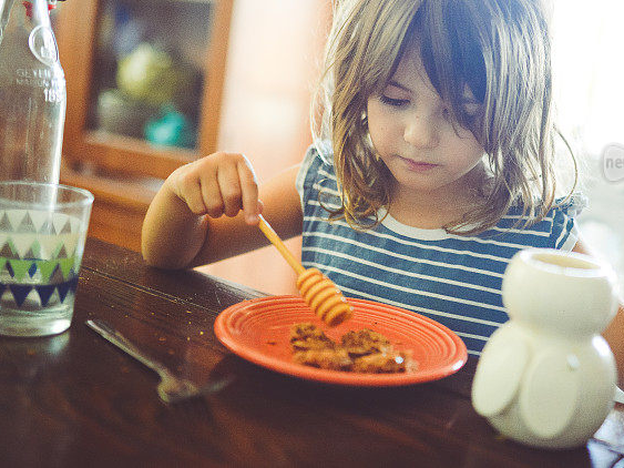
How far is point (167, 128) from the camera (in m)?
2.230
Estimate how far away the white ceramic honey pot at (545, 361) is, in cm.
49.7
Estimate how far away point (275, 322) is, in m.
0.688
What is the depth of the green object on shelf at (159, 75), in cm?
229.5
